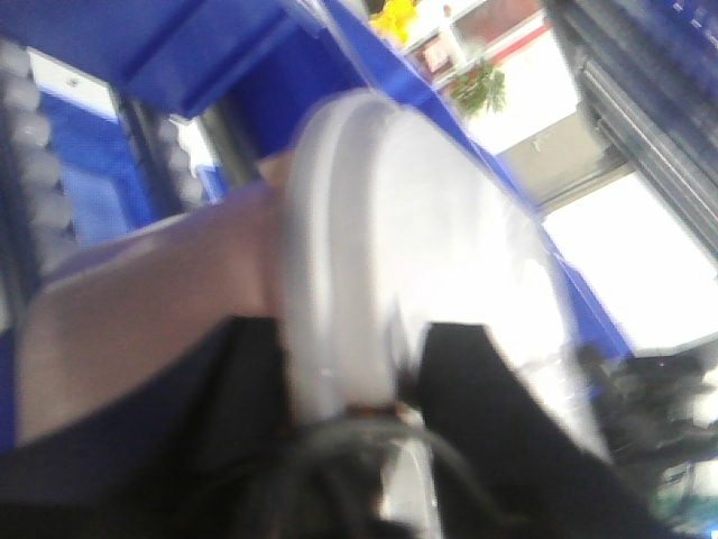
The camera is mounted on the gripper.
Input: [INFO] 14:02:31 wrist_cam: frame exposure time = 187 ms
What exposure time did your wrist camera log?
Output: 187 ms
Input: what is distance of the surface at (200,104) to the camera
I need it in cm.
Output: Measured from the camera, the surface at (200,104) is 54.5 centimetres away.
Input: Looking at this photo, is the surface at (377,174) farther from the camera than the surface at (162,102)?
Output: no
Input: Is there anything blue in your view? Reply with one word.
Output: Yes
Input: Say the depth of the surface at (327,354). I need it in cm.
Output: The surface at (327,354) appears at a camera distance of 10.9 centimetres.
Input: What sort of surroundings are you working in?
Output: Among blue panels, with a bright background
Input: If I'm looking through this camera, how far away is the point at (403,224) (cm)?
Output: In camera coordinates, the point at (403,224) has a depth of 13.4 centimetres.
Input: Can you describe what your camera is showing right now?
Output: A blurry, tilted close-up shows a rounded, shiny white object beside a brownish-pink surface, with dark gripper parts along the bottom. Behind them are blue panels and a row of pale, rounded pieces at the left. A bright background at the upper right includes a small yellow item and something green and leafy.
